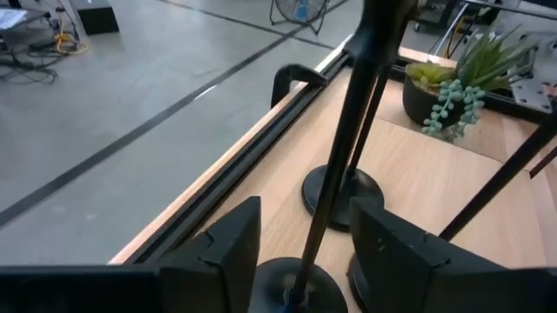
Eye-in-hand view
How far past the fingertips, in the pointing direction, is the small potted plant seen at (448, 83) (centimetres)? 28.5 cm
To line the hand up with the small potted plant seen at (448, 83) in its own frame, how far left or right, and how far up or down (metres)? right 0.210 m and up 0.028 m
